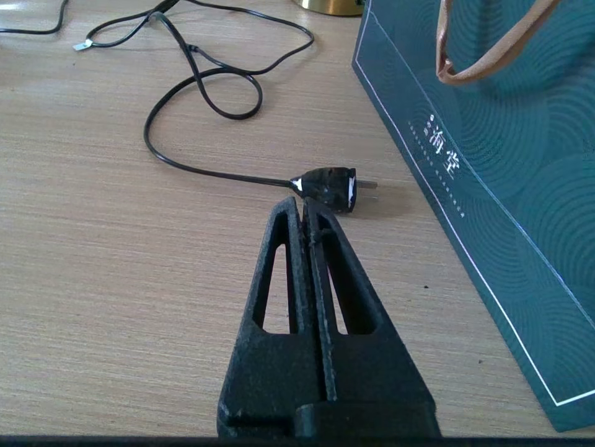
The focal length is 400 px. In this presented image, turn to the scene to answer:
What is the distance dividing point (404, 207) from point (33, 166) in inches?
10.95

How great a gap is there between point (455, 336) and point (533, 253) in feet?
0.214

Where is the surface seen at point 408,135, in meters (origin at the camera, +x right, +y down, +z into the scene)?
(0.083, -0.067, 0.308)

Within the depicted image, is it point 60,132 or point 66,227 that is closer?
point 66,227

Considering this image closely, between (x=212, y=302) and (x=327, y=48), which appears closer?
(x=212, y=302)

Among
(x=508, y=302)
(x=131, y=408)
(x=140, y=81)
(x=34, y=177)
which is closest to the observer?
(x=131, y=408)

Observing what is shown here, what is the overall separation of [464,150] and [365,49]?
147 millimetres

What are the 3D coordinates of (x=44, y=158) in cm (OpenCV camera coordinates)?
(-19.4, -5.0, 29.1)

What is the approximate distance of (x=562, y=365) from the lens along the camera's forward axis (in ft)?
0.672

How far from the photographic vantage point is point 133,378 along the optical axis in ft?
0.677

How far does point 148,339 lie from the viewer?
21.9 centimetres

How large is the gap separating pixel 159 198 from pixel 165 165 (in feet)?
0.105

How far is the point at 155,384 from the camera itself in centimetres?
20.6

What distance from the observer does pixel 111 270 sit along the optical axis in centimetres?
24.2

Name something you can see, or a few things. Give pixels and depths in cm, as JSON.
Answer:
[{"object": "dark teal paper bag", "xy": [519, 187], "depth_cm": 21.3}]

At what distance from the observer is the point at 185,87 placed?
351mm

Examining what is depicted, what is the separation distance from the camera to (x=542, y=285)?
20.9 centimetres

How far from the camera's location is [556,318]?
0.205 metres
